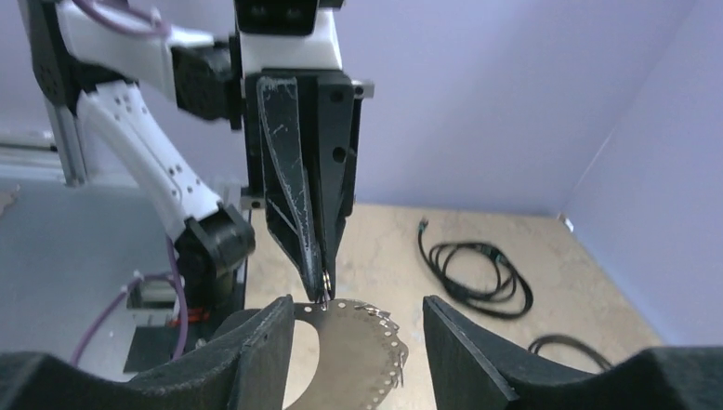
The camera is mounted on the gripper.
Q1. In the actual world, the point at (551, 92) is how far from the point at (391, 122) in centimeters? Tell me briefly.
A1. approx 32.4 centimetres

Q2. what is distance of the point at (391, 210) to the camera
Give it in centimeters. Tell me briefly.
A2. Looks like 84.3 centimetres.

Q3. Guess how far the point at (412, 151) is from the lens. Give it in centimeters. Tell me briefly.
A3. 82.2 centimetres from the camera.

Q4. Distance of the point at (391, 210) relative to the point at (486, 207) in centimeters? Tell me briefly.
A4. Best guess: 25.3 centimetres.

Q5. What's the depth of the point at (384, 24) in this frame in centimeters? Tell me briefly.
A5. Roughly 67.0 centimetres.

Q6. How far away from the viewer does the point at (391, 122) sit in centimeters? Tell me briefly.
A6. Close to 77.7 centimetres.

Q7. please estimate depth for the point at (520, 296)
Give it in centimeters. Tell me briefly.
A7. 70.8 centimetres from the camera.

Q8. What is the distance between the camera and the point at (551, 92) in centimeters? Tell me briefly.
A8. I'd estimate 79.5 centimetres.

